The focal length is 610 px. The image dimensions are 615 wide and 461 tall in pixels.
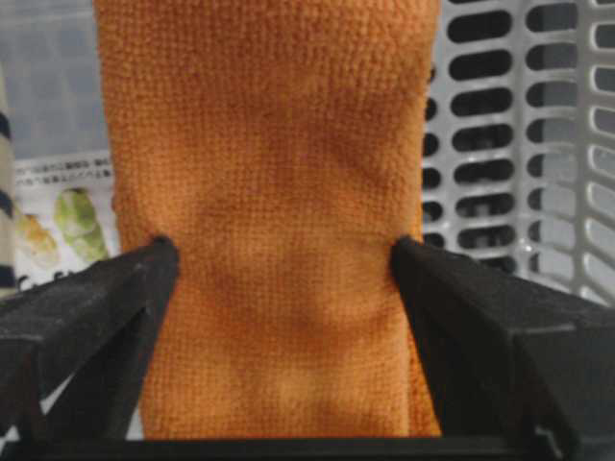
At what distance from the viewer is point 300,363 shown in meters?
0.16
